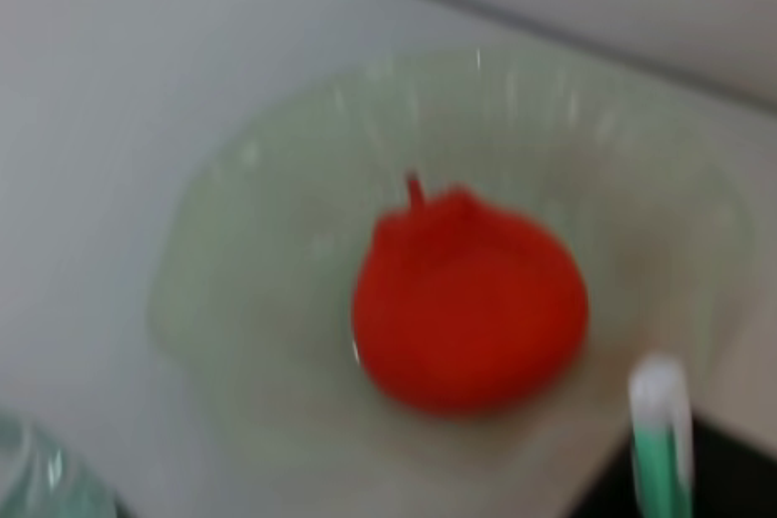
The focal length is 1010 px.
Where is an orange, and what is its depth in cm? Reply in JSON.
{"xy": [470, 304], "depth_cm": 33.9}
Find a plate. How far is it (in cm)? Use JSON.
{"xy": [241, 243], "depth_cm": 41.6}
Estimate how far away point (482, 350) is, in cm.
33.5
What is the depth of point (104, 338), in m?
0.435
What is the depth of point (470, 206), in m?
0.358
